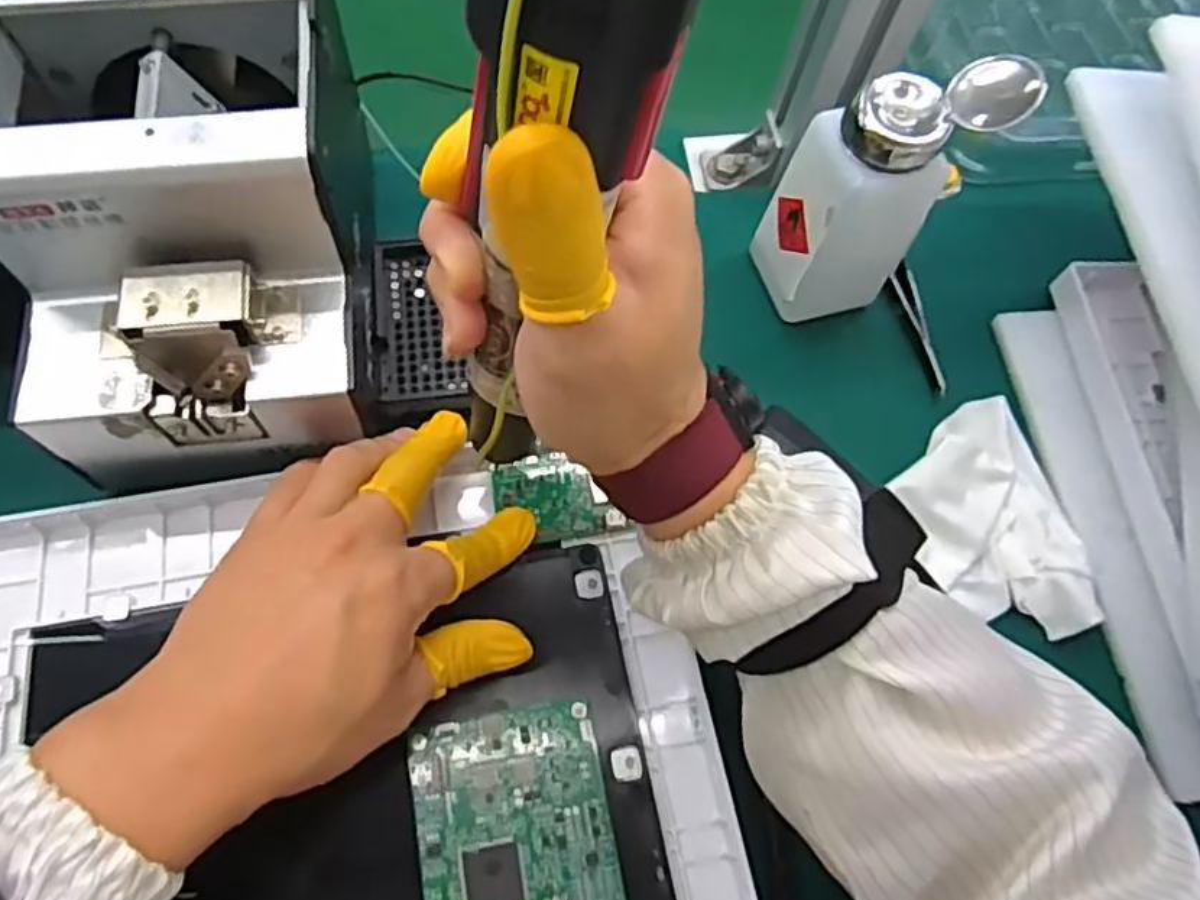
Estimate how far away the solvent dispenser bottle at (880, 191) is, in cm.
37.0
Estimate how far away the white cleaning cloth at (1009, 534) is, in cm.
37.0
